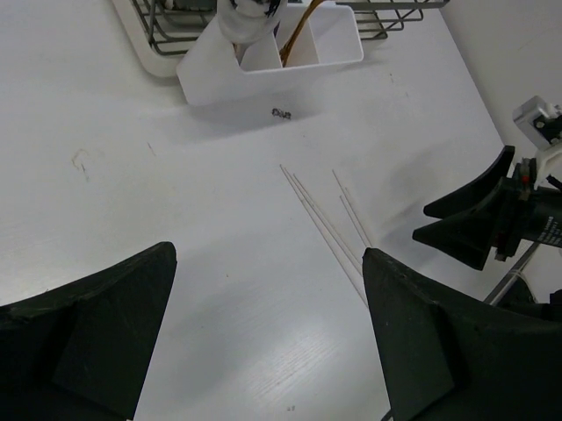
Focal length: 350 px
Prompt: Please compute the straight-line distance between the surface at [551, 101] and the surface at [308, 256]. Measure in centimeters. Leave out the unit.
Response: 62.7

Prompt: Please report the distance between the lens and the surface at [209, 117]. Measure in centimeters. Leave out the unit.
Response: 38.4

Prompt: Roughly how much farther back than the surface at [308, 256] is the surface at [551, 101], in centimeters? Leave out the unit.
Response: 26.4

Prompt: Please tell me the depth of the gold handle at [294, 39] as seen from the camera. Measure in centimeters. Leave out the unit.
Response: 29.9

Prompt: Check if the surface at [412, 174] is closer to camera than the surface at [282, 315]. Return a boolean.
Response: False

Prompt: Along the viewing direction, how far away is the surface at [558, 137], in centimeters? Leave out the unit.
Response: 30.3

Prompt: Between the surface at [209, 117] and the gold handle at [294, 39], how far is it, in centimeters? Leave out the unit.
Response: 13.2

